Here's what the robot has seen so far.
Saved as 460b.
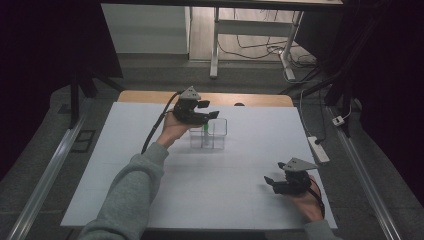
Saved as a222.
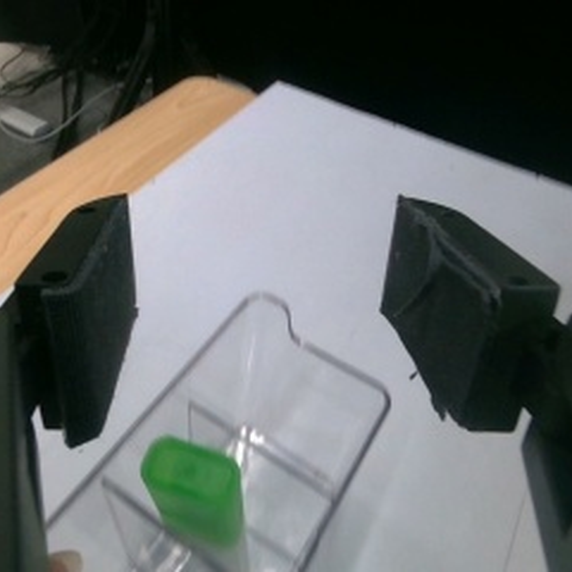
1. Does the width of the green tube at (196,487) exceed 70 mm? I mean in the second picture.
No
